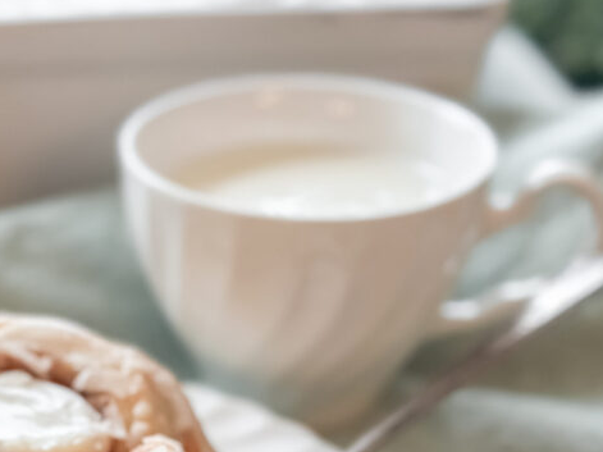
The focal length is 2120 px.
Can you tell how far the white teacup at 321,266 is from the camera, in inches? It's 18.6 in away.
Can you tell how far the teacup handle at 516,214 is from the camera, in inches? It's 19.7 in away.
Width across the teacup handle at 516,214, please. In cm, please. Roughly 2.9 cm.
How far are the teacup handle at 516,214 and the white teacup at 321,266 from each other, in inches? Just about 2.2 in.
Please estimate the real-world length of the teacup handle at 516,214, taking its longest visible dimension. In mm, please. 52 mm or so.
